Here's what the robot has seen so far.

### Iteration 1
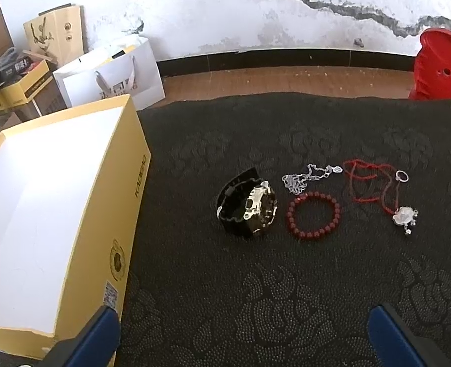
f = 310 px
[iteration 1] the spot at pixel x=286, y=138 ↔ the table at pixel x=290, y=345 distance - 296 millimetres

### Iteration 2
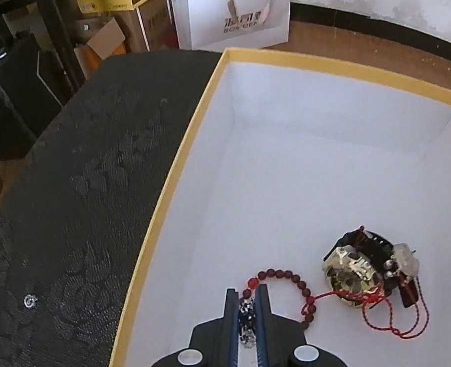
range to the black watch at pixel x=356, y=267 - 208 millimetres
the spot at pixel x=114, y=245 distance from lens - 287 millimetres
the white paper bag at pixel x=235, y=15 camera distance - 1032 millimetres
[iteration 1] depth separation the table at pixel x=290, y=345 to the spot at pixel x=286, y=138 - 204 millimetres
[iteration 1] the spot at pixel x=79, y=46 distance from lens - 1412 millimetres
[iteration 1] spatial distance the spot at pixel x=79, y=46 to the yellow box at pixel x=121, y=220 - 1521 millimetres
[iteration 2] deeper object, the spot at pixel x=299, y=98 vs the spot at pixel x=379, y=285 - the spot at pixel x=299, y=98
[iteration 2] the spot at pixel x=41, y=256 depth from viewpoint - 285 millimetres
